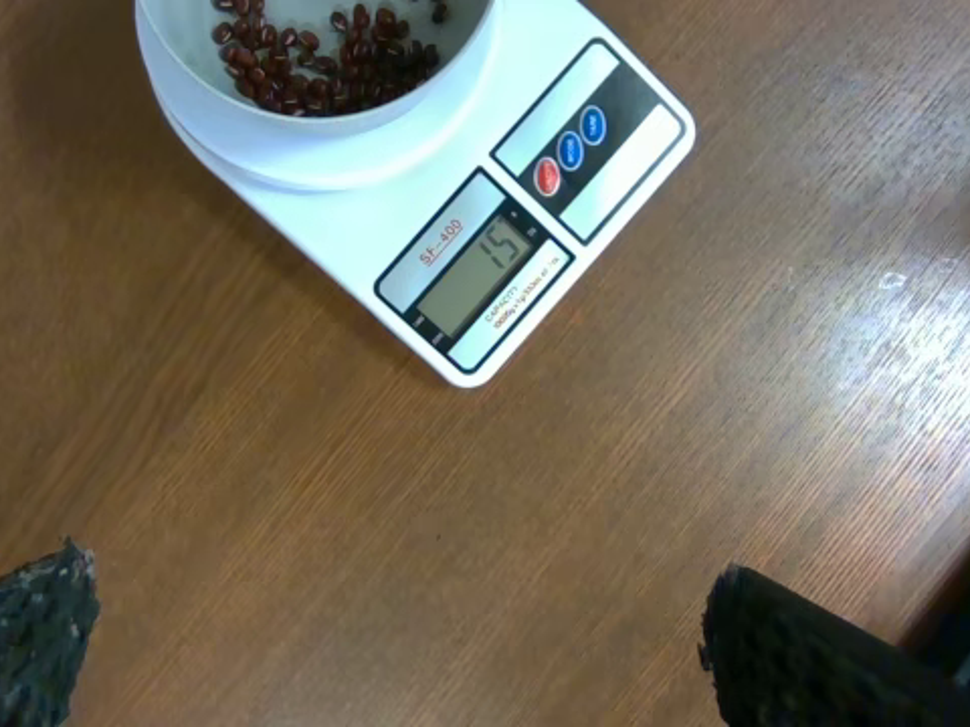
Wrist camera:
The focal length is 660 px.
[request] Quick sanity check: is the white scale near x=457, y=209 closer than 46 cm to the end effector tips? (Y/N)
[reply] Y
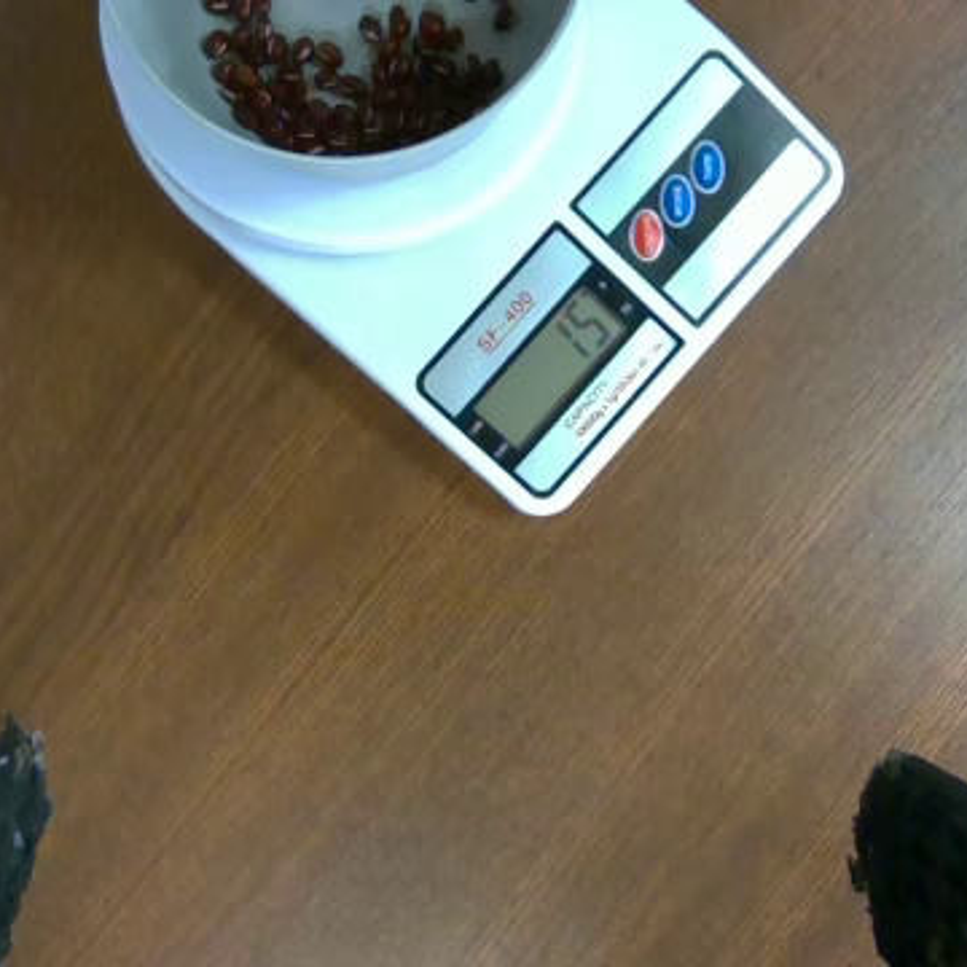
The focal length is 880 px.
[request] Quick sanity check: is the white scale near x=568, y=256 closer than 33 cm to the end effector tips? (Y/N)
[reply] Y
